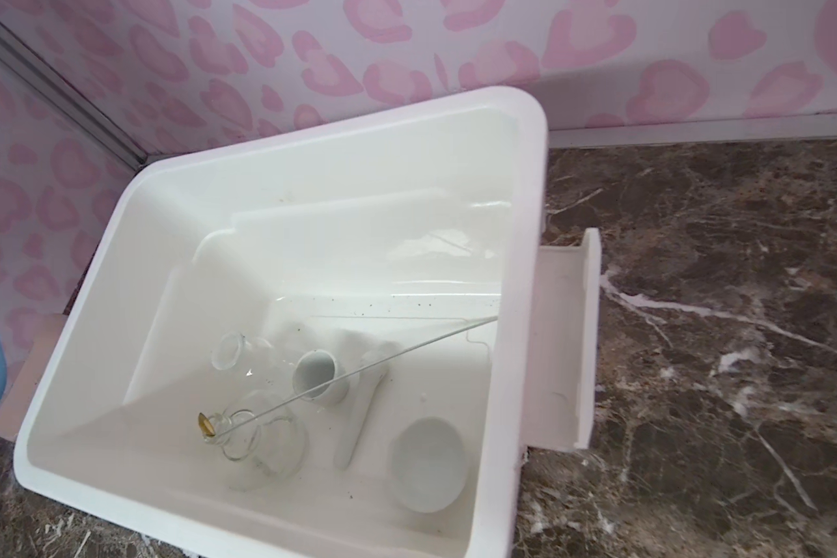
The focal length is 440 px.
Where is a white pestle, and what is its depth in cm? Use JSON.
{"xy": [355, 432], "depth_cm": 37.6}
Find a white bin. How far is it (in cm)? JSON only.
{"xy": [337, 237], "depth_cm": 35.8}
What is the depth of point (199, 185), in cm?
34.3
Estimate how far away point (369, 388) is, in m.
0.382
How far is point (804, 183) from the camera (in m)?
0.308
